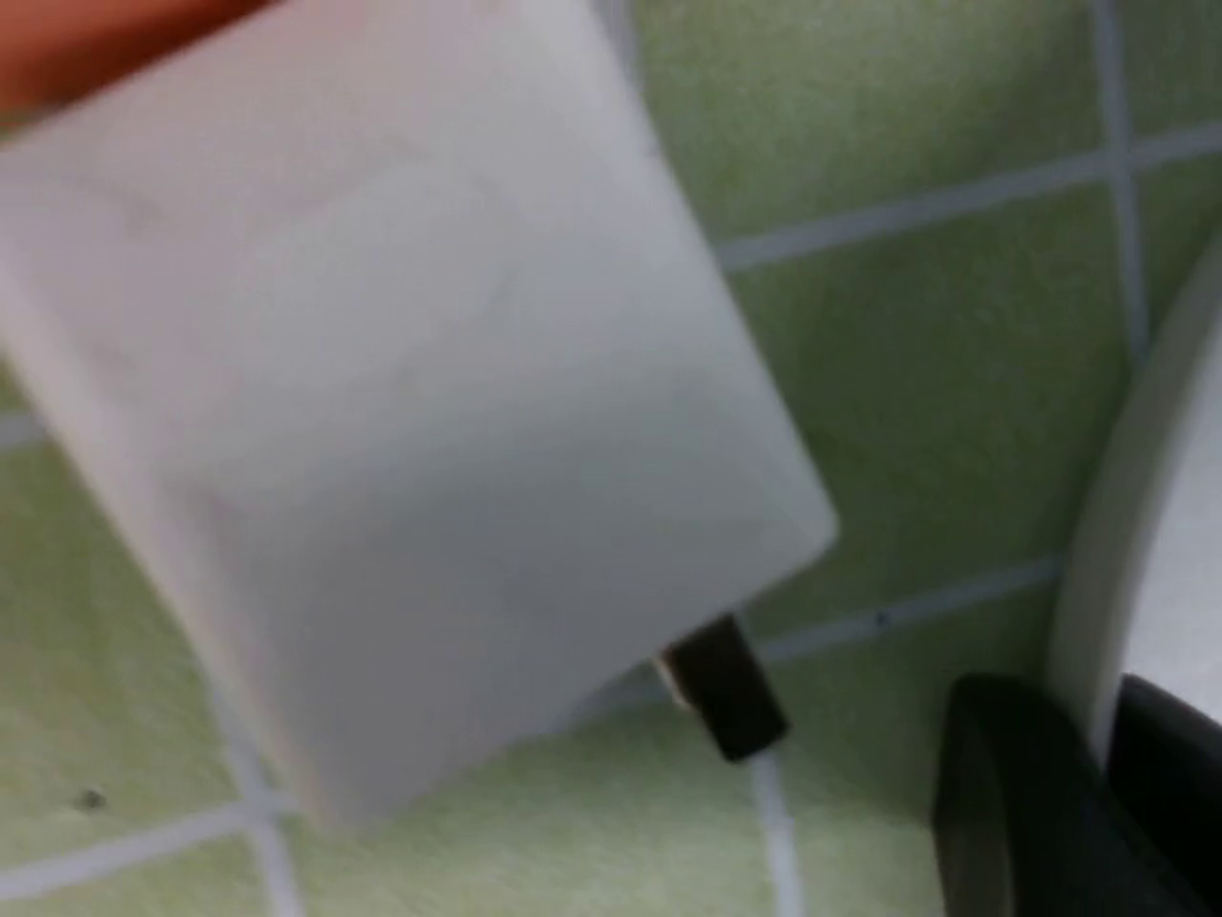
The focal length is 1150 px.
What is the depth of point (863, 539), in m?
0.11
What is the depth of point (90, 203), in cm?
6.8
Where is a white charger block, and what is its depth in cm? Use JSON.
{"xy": [371, 323], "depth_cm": 7.2}
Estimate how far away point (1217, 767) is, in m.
0.09
